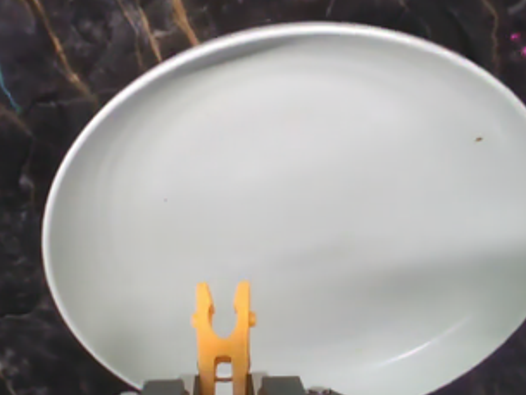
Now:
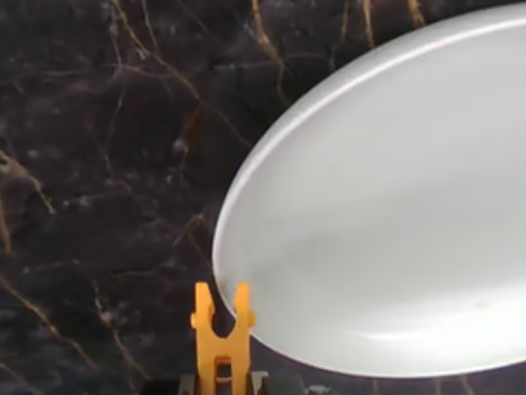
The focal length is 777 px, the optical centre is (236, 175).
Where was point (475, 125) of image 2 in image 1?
[284, 155]
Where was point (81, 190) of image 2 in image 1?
out of view
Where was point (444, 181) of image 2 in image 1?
[275, 215]
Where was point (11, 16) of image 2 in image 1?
out of view
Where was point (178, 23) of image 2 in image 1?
out of view
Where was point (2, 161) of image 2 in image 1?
out of view
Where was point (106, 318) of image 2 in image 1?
out of view
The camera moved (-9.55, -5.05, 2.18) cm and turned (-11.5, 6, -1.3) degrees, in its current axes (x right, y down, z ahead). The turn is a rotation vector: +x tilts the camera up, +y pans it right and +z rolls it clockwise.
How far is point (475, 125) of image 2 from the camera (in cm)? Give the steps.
Same point in image 1: (284, 155)
Lens distortion: small
Corrected for the turn = (284, 155) rotated by (11.5, -6, 1.3) degrees = (205, -4)
Parallax in x = 205 - 475 = -270 px
Pixels from centre = 205 - 236 = -31 px
Depth = (focal length * move right - pixels from centre * move ahead) / parallax = (777 * (-9.55) - (-31) * 2.18) / (-270) = (-7420.35 - (-67.58)) / (-270) = -7352.77 / (-270) = 27.2 cm
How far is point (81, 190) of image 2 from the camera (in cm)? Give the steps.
Same point in image 1: out of view, so can't triangulate
Estimated depth ~ 28.5 cm
